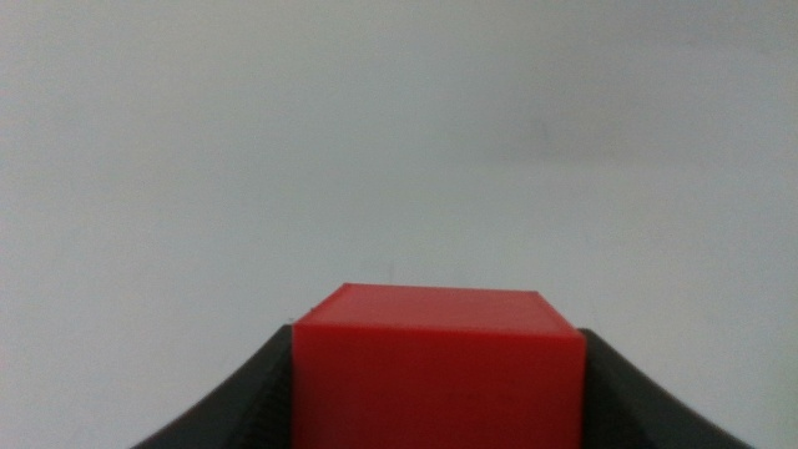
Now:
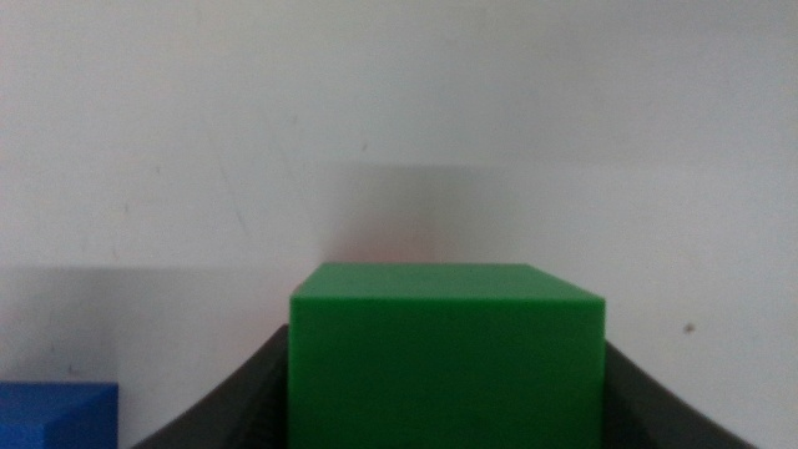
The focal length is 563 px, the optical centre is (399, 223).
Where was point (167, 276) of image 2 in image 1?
out of view
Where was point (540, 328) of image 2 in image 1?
moved
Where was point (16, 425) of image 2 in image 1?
out of view
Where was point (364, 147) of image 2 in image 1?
hidden
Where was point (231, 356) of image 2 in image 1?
out of view
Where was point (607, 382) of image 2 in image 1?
on the gripper
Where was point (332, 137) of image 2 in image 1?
hidden
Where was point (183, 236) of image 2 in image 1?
out of view
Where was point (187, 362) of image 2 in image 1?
out of view
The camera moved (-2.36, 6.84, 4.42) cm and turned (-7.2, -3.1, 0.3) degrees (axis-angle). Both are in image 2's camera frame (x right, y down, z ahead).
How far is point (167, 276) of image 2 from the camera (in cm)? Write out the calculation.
Match in image 1: out of view, so can't triangulate
Estimated depth ≈ 22.0 cm
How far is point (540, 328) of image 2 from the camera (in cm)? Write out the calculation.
Match in image 1: it moved, so can't triangulate
Estimated depth ≈ 10.2 cm
